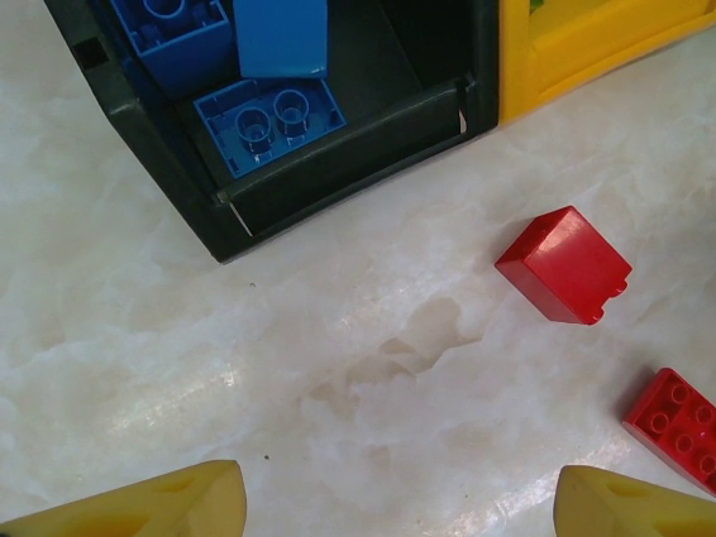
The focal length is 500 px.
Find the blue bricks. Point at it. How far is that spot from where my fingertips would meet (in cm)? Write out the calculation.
Where the fingertips would meet: pixel (400, 488), depth ≈ 9.4 cm
Blue bricks: pixel (267, 120), depth ≈ 18.7 cm
Ahead = object depth - fingertip depth = 18.7 - 9.4 = 9.3 cm
Right of the fingertips ≈ -4.9 cm
Down from the fingertips ≈ -10.5 cm
Distance = sqrt(ahead^2 + right^2 + down^2) = sqrt(9.3^2 + (-4.9)^2 + (-10.5)^2) = 14.9 cm
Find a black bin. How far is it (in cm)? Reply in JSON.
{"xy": [342, 177], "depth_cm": 18.1}
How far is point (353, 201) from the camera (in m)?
0.217
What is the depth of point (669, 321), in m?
0.244
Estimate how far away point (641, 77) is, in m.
0.239
